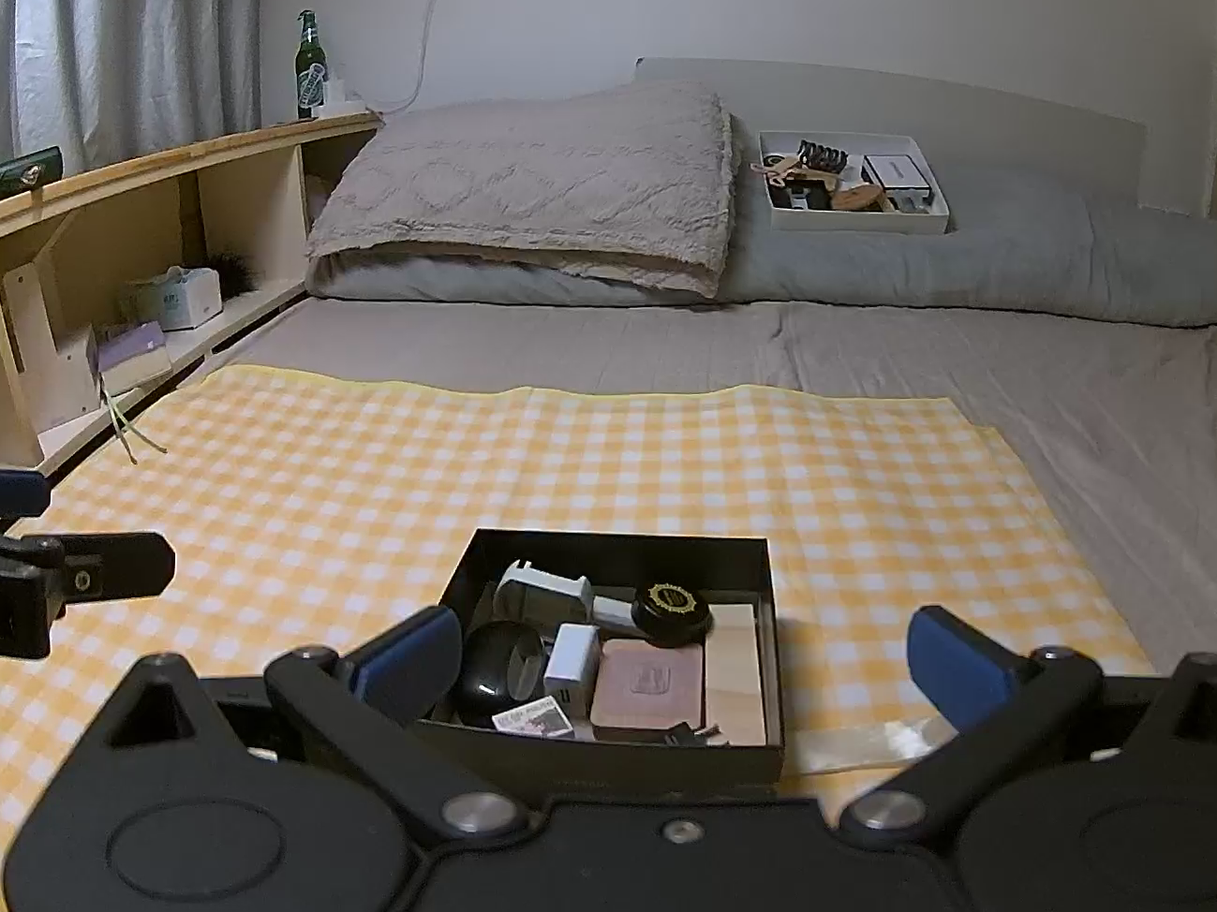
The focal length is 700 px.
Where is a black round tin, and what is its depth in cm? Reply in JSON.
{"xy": [671, 614], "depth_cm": 42.3}
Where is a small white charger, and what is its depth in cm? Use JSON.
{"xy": [574, 656], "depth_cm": 39.2}
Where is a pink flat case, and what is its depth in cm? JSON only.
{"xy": [647, 684], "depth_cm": 39.7}
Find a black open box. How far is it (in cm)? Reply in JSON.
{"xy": [488, 549], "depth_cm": 45.4}
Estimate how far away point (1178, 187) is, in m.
1.30
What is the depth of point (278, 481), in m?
0.60
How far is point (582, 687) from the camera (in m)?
0.38
